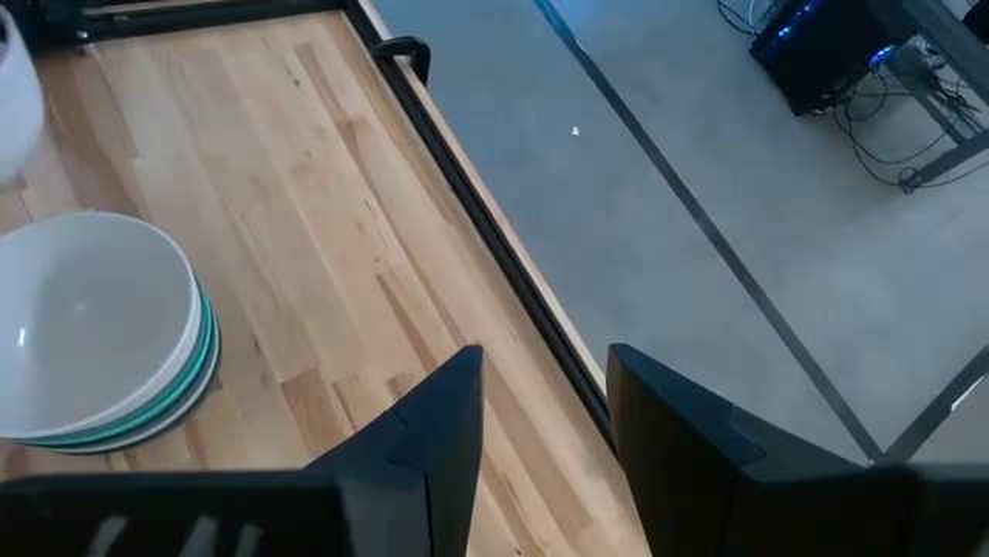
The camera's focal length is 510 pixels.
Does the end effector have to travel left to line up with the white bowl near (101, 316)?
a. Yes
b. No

a. Yes

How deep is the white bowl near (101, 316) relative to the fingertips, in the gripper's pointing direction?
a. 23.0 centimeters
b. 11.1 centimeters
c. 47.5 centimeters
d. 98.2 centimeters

a. 23.0 centimeters

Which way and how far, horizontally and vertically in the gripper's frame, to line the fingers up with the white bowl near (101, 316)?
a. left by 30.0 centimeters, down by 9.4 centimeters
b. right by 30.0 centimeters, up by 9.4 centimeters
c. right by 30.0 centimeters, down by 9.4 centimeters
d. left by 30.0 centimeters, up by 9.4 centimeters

a. left by 30.0 centimeters, down by 9.4 centimeters

